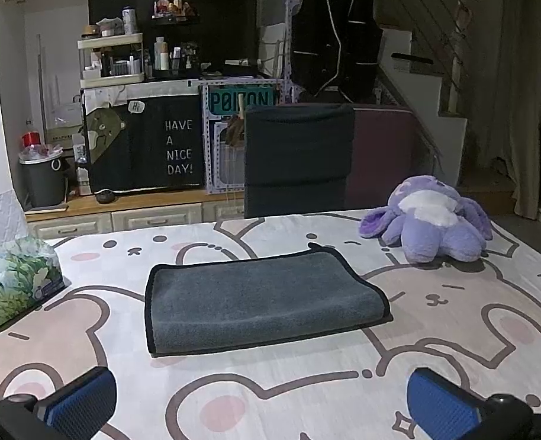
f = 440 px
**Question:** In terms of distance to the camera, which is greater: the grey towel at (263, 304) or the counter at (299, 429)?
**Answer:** grey towel

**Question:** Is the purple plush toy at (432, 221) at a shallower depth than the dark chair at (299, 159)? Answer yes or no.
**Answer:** Yes.

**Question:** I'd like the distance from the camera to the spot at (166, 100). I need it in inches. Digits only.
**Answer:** 85.7

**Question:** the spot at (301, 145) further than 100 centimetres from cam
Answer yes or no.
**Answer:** Yes.

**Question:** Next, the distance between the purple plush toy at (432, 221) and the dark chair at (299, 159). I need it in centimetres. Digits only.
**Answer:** 81.7

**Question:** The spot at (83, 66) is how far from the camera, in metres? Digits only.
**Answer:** 2.140

